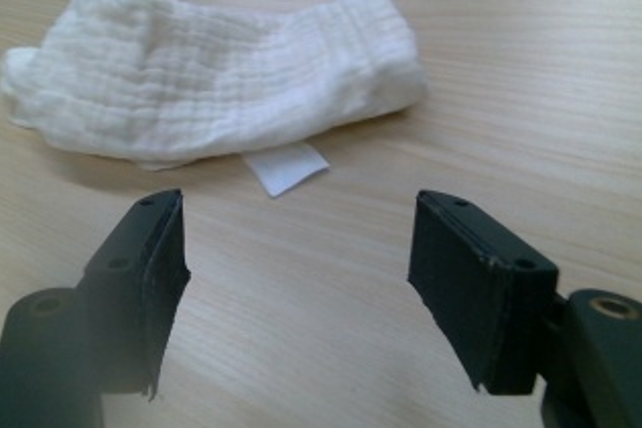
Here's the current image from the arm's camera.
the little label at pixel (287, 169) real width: 3 centimetres
